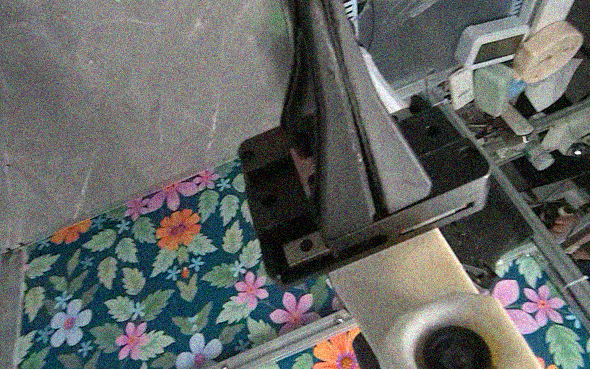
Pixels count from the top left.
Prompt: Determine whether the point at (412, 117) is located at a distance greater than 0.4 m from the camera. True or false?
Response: false

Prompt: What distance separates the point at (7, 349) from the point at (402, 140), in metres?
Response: 0.919 m

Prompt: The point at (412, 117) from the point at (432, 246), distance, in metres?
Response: 0.056 m

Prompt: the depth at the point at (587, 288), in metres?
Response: 0.601 m

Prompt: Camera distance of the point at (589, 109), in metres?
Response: 1.153 m

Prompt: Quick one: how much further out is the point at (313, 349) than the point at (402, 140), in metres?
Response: 0.524 m

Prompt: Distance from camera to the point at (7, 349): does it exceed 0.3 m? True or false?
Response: true

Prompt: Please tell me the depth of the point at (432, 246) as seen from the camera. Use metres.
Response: 0.162 m

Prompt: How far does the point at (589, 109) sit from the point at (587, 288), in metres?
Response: 0.803 m

